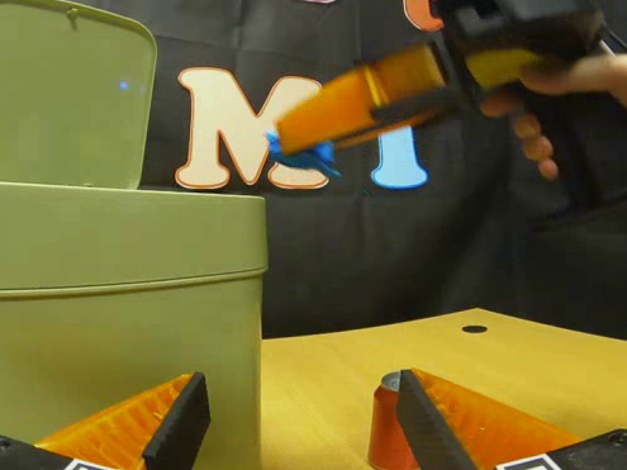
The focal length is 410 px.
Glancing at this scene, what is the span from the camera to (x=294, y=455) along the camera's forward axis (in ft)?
1.11

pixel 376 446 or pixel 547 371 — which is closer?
pixel 376 446

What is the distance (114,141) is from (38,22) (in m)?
0.13

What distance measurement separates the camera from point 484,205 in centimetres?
99.1

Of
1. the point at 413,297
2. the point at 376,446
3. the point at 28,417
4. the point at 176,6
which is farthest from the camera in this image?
the point at 413,297

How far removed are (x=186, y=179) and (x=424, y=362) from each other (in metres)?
0.57

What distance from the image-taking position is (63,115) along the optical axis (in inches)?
9.89

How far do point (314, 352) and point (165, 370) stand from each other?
0.52m

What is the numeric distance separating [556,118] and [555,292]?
2.966ft

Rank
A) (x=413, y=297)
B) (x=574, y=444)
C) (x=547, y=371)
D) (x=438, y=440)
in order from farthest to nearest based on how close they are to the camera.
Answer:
(x=413, y=297), (x=547, y=371), (x=438, y=440), (x=574, y=444)

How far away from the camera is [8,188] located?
0.355 feet

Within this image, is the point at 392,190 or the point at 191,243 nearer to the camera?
the point at 191,243

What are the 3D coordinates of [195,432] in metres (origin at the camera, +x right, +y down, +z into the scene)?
(-0.040, 0.080, 0.121)

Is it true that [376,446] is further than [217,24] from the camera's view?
No

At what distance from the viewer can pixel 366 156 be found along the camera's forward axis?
35.30 inches

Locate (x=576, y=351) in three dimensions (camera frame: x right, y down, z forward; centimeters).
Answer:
(45.6, 24.3, 56.2)

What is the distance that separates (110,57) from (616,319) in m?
1.17

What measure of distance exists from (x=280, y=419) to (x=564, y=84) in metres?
0.45

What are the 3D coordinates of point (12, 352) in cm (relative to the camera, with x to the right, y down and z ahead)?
(-11.2, 5.4, 11.3)

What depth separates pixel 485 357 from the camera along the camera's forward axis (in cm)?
59.9

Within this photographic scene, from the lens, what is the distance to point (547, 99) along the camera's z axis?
175mm

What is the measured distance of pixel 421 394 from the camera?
0.12 m

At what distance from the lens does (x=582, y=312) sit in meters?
0.85
